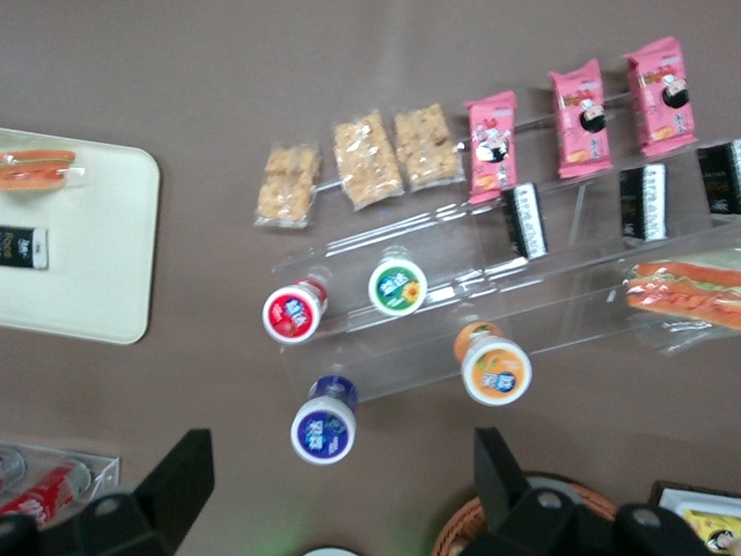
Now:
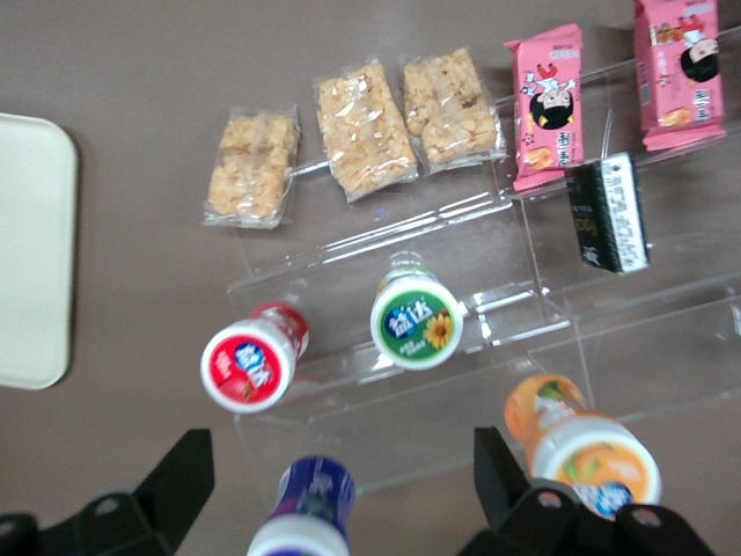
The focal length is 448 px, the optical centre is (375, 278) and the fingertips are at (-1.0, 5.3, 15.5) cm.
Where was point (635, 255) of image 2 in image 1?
[537, 247]
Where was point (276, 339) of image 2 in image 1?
[310, 296]
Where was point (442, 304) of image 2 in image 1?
[414, 274]
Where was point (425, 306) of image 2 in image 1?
[403, 275]
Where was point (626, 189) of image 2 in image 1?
[531, 205]
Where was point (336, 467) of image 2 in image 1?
[346, 382]
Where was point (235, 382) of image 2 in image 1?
[284, 324]
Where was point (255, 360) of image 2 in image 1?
[297, 310]
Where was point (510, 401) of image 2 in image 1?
[457, 339]
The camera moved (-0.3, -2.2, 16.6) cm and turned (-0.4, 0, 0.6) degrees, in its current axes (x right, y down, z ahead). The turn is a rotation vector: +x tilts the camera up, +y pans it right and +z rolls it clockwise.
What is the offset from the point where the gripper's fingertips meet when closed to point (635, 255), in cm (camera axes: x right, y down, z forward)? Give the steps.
In image 1: (537, 247)
Lens distortion: small
Corrected for the turn = (537, 247) rotated by (0.4, 0, -0.6) degrees = (537, 242)
Parallax in x = 537 − 635 = -98 px
Pixels from centre = 537 − 375 = 162 px
Depth = (focal length × move right − pixels from centre × move ahead) / parallax = (448 × (-0.3) − 162 × 16.6) / (-98) = (-134.4 − 2689.2) / (-98) = -2823.6 / (-98) = 28.8 cm
Right of the camera ≈ 16.9 cm
Down from the camera ≈ -1.5 cm
Offset = (right, down, depth) − fingertips = (16.9, -1.5, 28.8) − (-1.0, 5.3, 15.5) = (17.9, -6.8, 13.3) cm
Between the fingers? no
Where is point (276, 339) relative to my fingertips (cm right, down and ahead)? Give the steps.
In image 1: (310, 296)
Lens distortion: small
Corrected for the turn = (310, 296) rotated by (0.4, 0, -0.6) degrees = (310, 294)
Parallax in y = 294 − 339 = -45 px
Pixels from centre = 294 − 278 = 16 px
Depth = (focal length × move down − pixels from centre × move ahead) / parallax = (448 × (-2.2) − 16 × 16.6) / (-45) = (-985.6 − 265.6) / (-45) = -1251.2 / (-45) = 27.8 cm
Right of the camera = (x − centre x) × depth / focal length = (276 − 375) × 27.8 / 448 = -6.1 cm
Down from the camera = (y − centre y) × depth / focal length = (339 − 278) × 27.8 / 448 = 3.8 cm
Offset = (right, down, depth) − fingertips = (-6.1, 3.8, 27.8) − (-1.0, 5.3, 15.5) = (-5.1, -1.5, 12.3) cm
Between the fingers? no
